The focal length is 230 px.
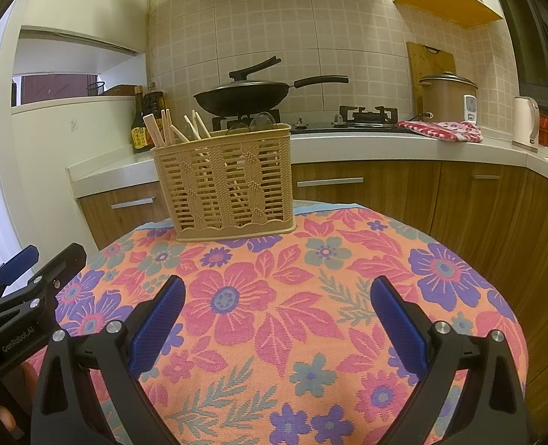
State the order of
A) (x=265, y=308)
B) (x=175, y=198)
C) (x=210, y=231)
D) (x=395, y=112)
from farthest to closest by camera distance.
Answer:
(x=395, y=112) → (x=210, y=231) → (x=175, y=198) → (x=265, y=308)

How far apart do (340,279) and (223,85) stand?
628 millimetres

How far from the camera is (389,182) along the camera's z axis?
1.538 feet

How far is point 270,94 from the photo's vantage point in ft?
1.97

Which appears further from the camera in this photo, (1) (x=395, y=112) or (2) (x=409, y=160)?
(1) (x=395, y=112)

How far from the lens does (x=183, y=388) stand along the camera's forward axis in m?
0.13

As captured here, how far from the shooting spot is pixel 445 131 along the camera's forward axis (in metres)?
0.41

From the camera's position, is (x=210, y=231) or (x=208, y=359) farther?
(x=210, y=231)

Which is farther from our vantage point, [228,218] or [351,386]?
[228,218]

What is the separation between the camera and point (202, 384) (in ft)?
0.46

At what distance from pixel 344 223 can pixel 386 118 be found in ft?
1.68

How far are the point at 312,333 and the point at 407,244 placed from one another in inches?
7.21

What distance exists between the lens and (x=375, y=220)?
33.1 cm

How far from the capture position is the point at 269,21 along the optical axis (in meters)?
0.73

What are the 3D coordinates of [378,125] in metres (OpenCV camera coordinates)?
(0.317, -0.292, 0.599)

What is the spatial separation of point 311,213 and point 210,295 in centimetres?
21.5

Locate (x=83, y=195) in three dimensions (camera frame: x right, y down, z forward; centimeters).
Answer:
(-54.3, -7.2, 48.0)

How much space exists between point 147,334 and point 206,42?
1.14m

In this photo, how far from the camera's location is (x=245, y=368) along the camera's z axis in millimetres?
153

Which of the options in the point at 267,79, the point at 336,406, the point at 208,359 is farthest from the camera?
the point at 267,79

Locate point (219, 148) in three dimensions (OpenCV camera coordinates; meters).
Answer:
(-0.067, -0.090, 0.264)

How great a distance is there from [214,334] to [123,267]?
19.5 cm

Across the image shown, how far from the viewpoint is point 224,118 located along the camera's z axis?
0.71 m
